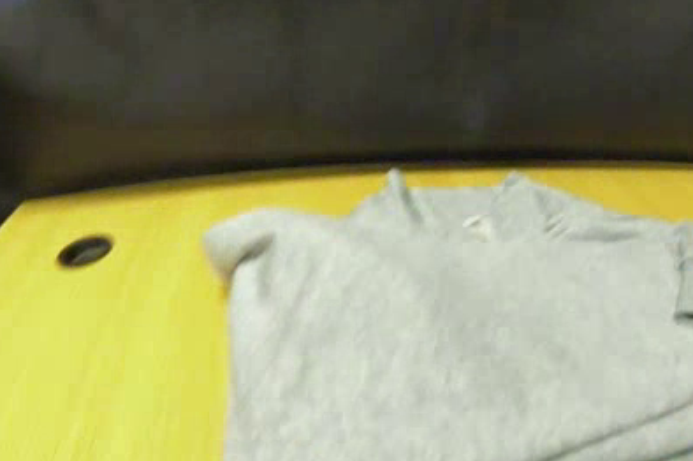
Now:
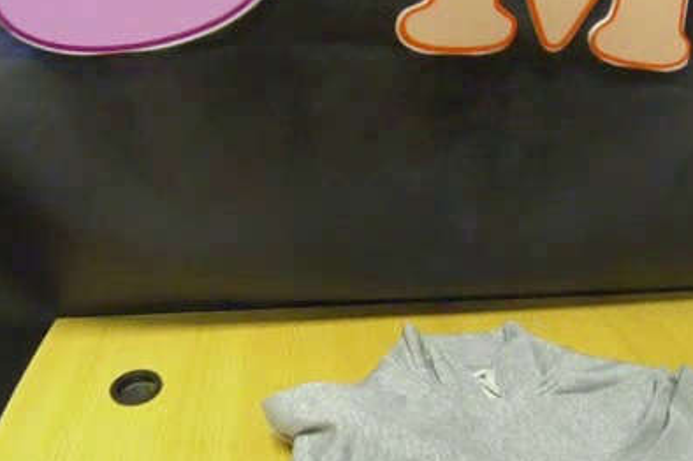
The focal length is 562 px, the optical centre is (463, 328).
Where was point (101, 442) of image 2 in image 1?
[40, 306]
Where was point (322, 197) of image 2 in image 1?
[292, 43]
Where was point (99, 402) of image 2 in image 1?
[45, 269]
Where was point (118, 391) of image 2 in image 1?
[67, 258]
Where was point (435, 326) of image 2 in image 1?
[425, 179]
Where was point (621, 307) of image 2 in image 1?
[637, 172]
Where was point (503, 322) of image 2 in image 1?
[502, 181]
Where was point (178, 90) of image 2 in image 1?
out of view
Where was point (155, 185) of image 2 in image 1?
[116, 45]
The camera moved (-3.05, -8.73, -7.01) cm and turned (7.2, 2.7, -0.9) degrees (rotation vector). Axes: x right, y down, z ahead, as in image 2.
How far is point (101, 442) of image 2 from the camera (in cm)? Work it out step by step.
In image 1: (40, 306)
Lens distortion: too large to triangulate
Estimated depth ≈ 38.6 cm
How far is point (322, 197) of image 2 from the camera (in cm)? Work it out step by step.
In image 1: (292, 43)
Lens distortion: too large to triangulate
Estimated depth ≈ 50.8 cm
